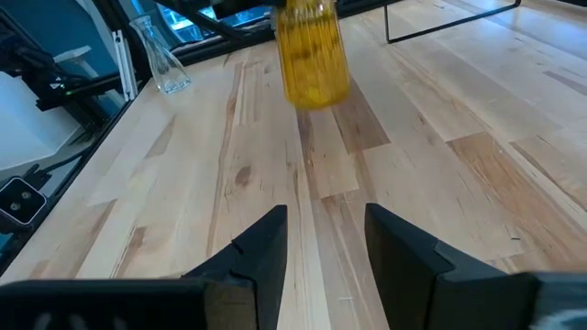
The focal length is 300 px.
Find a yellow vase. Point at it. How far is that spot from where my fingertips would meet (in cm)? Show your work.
Where the fingertips would meet: at (327, 217), depth: about 10.9 cm
Yellow vase: at (315, 70), depth: about 25.9 cm
Ahead = object depth - fingertip depth = 25.9 - 10.9 = 15.0 cm
Right of the fingertips: about 0.4 cm
Down from the fingertips: about -10.2 cm
Straight-line distance = sqrt(ahead^2 + right^2 + down^2) = sqrt(15.0^2 + 0.4^2 + (-10.2)^2) = 18.1 cm
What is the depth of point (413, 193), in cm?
24.1
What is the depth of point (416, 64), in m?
0.403
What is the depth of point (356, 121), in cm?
33.9
